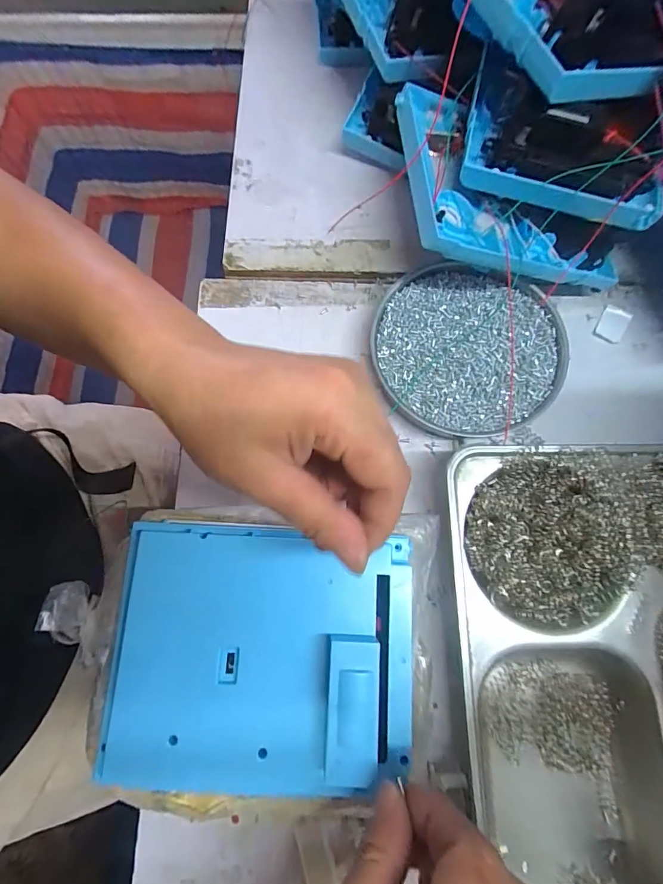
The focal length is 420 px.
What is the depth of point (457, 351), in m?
0.297
